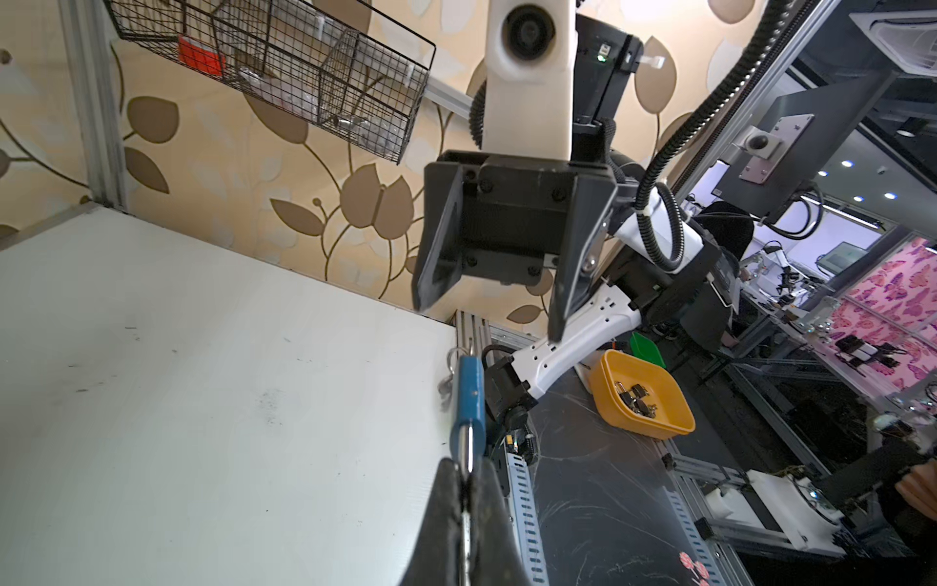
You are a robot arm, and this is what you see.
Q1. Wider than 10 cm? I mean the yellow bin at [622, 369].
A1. Yes

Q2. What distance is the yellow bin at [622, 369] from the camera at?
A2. About 834 mm

